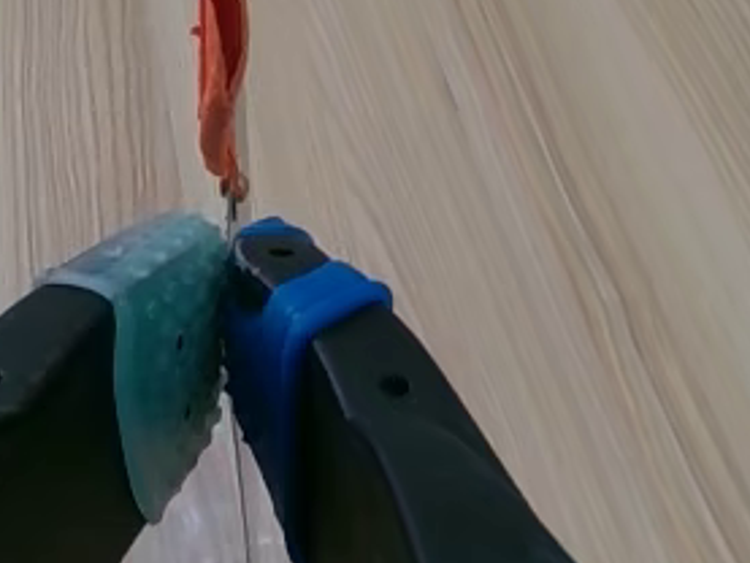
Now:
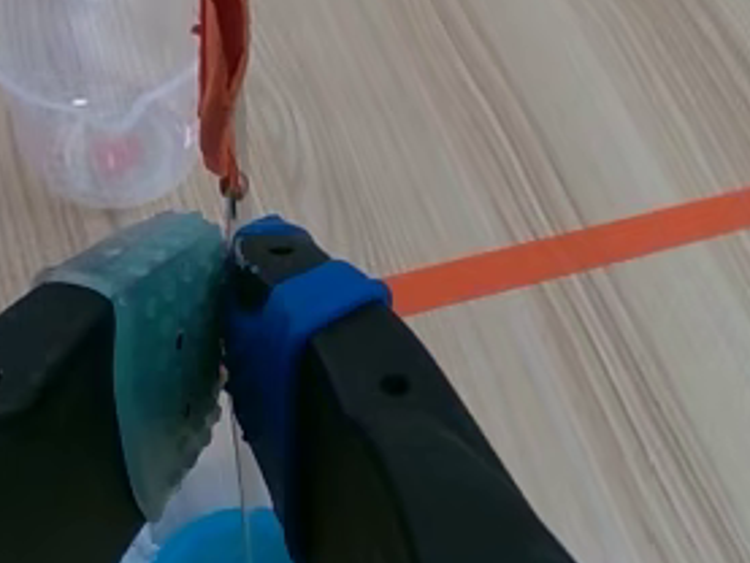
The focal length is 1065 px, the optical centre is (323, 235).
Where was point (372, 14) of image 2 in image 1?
[584, 415]
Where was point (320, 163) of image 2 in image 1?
out of view
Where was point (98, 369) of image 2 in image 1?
on the gripper
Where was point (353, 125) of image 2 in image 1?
out of view
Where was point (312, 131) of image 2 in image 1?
out of view
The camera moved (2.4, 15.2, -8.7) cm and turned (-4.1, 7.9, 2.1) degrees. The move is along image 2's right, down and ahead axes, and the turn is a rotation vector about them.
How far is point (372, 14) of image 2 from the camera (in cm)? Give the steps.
In image 1: (584, 415)
Lens distortion: small
Corrected for the turn = (584, 415) rotated by (4.1, -7.9, -2.1) degrees = (436, 327)
Disparity in y = 327 - 14 = 313 px
Pixels from centre = 327 - 235 = 92 px
Depth = (focal length * move down - pixels from centre * move ahead) / disparity = (1065 * 15.2 - 92 * (-8.7)) / 313 = (16188 - (-800.4)) / 313 = 16988.4 / 313 = 54.3 cm
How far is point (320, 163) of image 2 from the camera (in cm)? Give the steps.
In image 1: out of view, so can't triangulate
Estimated depth ~ 49.1 cm
